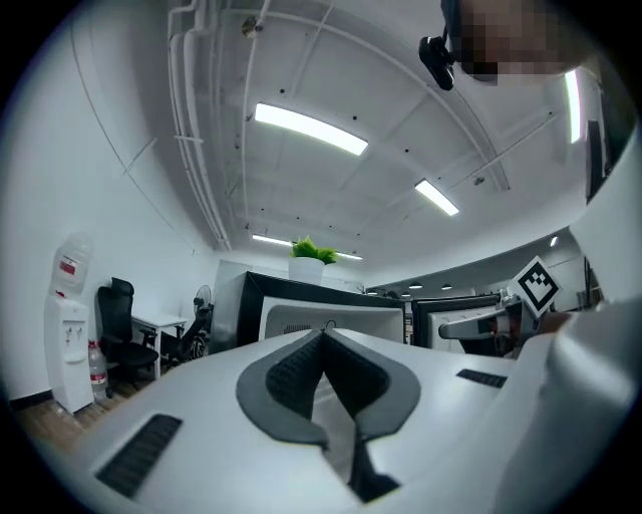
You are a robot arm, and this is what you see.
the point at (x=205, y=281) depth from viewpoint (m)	3.66
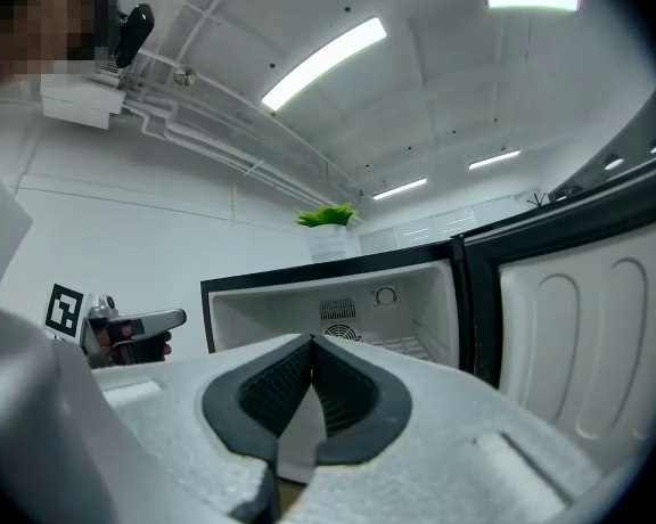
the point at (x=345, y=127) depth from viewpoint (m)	2.55
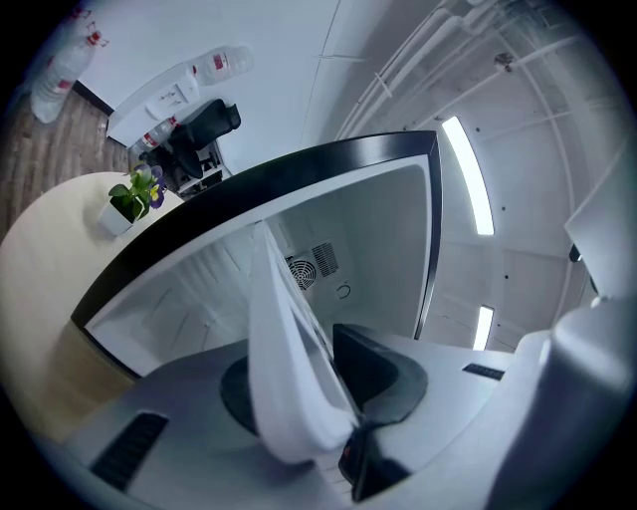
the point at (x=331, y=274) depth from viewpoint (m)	0.38
